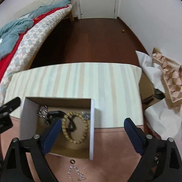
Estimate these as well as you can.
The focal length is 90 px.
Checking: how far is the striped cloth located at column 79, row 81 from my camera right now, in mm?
About 269 millimetres
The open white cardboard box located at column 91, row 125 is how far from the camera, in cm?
About 14.5 centimetres
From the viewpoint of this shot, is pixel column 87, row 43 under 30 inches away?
No
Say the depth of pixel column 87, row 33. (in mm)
About 1176 millimetres
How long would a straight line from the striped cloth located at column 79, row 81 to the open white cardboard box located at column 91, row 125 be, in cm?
About 16.0 centimetres
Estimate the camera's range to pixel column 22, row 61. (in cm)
About 36.3 centimetres
